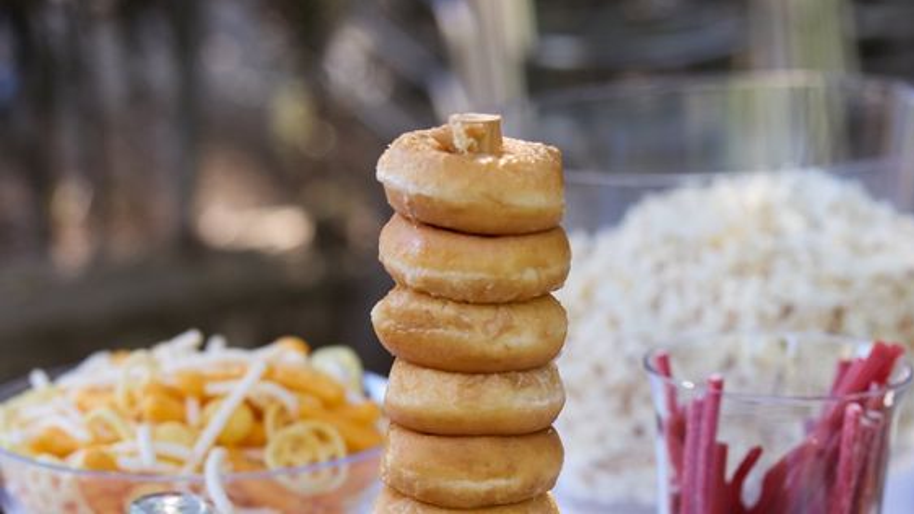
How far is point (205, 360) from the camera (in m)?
1.51
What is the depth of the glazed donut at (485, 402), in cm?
124.0
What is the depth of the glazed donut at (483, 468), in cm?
124.0
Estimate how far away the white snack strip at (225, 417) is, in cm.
145.1
